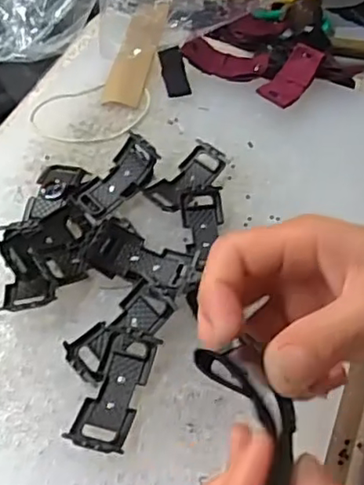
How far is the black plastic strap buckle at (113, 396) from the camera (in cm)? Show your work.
Edge pixels: (133, 332), (90, 449)
Actual size ≈ 6.1 cm
Size in pixels = √((133 - 90)² + (449 - 332)²) = 125 px
Focal length ≈ 600 px
Distance = focal length · actual size / size in pixels = 600 · 6.1 / 125 = 29.3 cm
